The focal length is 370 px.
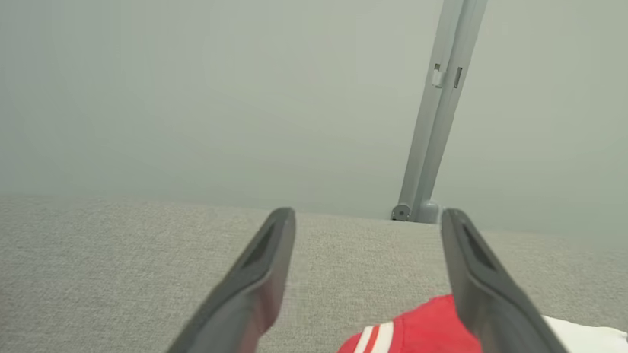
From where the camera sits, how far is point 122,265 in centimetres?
28.9

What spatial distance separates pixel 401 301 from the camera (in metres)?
0.271

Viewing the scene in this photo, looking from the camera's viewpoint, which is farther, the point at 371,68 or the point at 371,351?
the point at 371,68

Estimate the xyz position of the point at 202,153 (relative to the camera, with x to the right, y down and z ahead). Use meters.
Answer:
(-0.189, -0.039, 0.671)

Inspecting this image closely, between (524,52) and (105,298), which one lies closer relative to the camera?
(105,298)

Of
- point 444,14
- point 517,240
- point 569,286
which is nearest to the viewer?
point 569,286

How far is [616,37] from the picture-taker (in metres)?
0.578

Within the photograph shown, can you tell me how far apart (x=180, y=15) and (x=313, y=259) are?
451 mm

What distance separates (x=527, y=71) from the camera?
60.9 centimetres

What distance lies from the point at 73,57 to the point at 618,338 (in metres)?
0.753

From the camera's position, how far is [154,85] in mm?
624

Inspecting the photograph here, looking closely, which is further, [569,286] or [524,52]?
[524,52]

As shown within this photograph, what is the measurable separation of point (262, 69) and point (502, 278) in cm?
58.2

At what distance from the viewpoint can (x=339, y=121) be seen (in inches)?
25.31

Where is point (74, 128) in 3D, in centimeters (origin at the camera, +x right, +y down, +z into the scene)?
(-39.1, -7.9, 65.5)

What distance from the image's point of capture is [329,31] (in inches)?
23.07

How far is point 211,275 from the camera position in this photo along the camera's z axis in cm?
28.5

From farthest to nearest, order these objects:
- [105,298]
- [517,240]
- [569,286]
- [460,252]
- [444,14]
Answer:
[444,14] > [517,240] > [569,286] > [105,298] > [460,252]

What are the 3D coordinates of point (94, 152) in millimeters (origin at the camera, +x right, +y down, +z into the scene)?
(-370, -40, 673)

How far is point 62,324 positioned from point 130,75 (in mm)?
476

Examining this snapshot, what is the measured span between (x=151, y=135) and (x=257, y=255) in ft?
2.064

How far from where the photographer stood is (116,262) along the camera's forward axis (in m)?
0.291

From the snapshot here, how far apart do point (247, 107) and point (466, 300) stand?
0.592m
